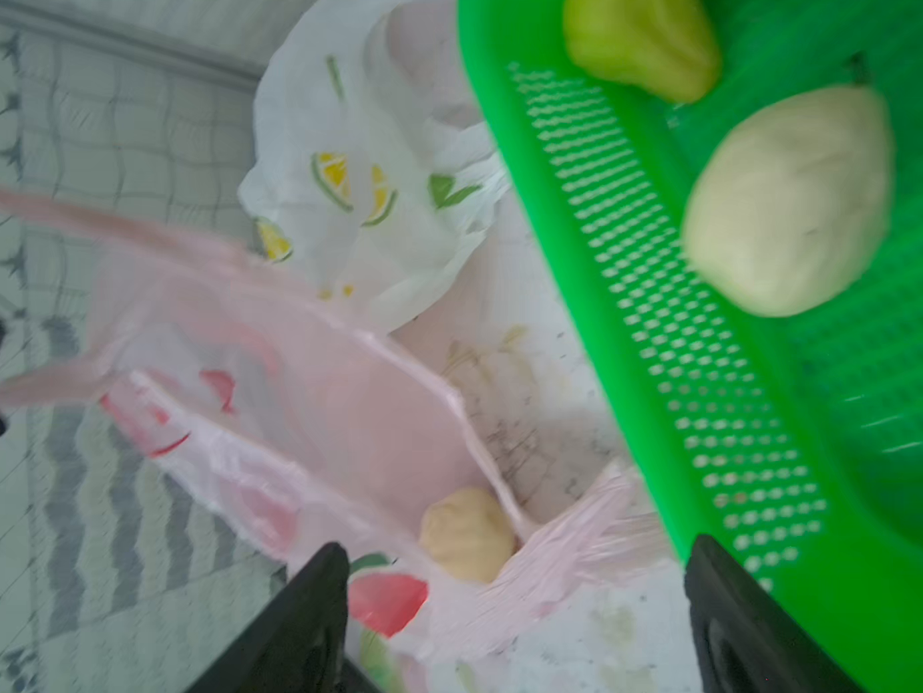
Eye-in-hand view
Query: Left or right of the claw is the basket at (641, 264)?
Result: right
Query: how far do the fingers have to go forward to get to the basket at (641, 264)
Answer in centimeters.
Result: 13 centimeters
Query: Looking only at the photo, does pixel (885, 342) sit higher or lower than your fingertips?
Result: higher
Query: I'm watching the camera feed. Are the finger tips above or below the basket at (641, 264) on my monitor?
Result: below
